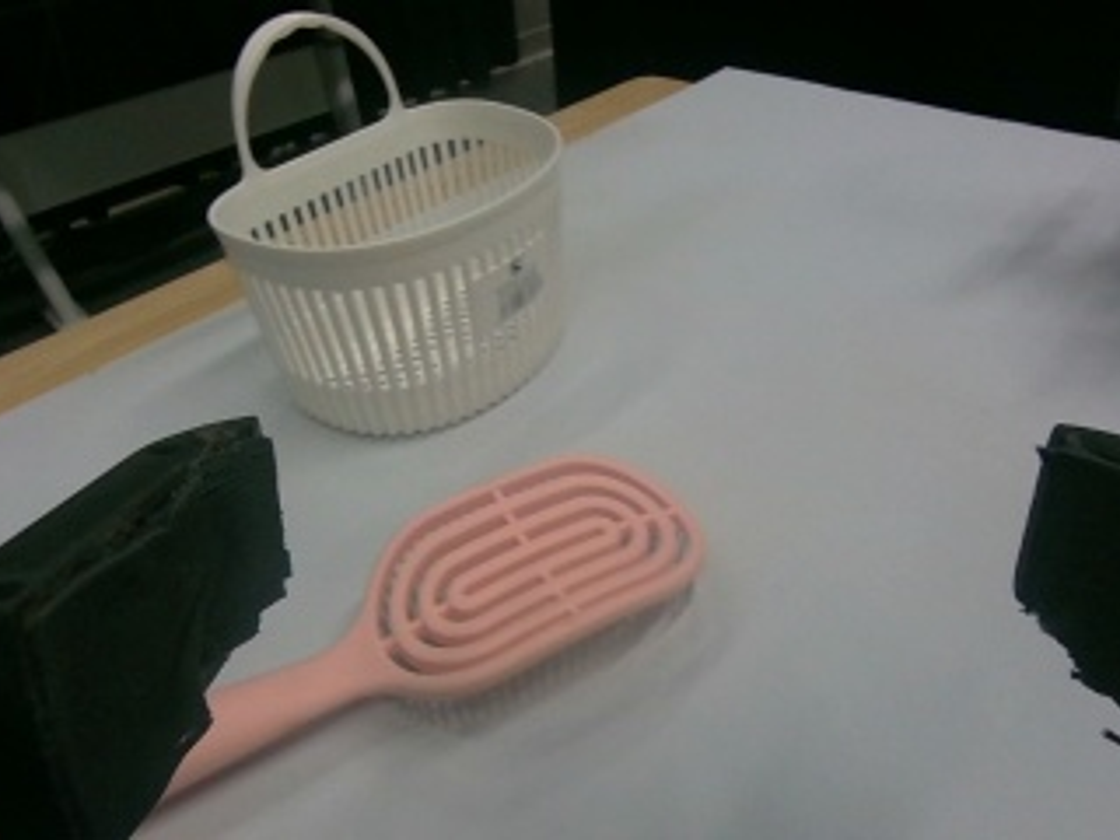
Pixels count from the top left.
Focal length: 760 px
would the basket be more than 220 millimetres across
No
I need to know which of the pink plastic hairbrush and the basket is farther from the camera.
The basket
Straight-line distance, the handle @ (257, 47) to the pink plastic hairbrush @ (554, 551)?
About 240 millimetres
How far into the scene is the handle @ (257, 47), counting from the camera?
About 311 millimetres
